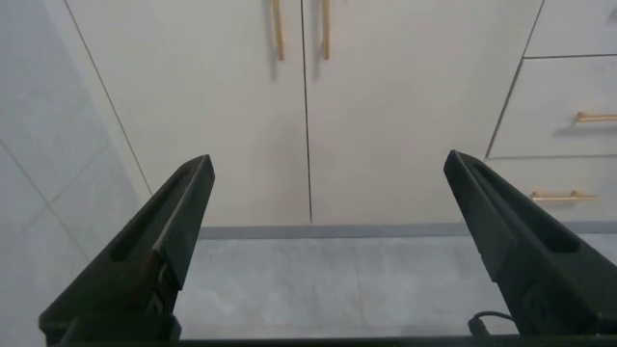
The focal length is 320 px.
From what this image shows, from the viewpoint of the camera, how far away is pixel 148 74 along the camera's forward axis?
0.599 m

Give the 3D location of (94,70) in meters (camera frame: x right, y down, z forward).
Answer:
(-0.409, -0.207, 0.596)

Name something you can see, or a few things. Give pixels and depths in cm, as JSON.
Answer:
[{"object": "grey floor", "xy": [317, 280], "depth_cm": 83.4}]

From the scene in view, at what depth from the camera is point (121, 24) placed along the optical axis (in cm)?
54.5

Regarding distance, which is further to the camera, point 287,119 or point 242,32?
point 287,119

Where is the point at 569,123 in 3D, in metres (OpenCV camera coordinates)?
(0.549, -0.115, 0.651)

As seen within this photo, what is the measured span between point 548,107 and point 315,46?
1.599 feet

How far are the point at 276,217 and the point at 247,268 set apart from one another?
173 mm

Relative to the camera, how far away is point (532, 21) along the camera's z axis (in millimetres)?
531

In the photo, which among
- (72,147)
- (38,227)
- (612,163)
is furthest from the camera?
(612,163)

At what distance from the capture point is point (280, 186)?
0.767 meters

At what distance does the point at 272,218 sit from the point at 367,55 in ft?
1.534

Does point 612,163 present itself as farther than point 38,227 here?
Yes

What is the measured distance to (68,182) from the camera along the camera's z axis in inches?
22.90

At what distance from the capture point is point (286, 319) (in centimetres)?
75.6

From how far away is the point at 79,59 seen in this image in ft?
1.916

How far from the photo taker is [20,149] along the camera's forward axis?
0.493 metres

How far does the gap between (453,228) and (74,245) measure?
0.922 meters
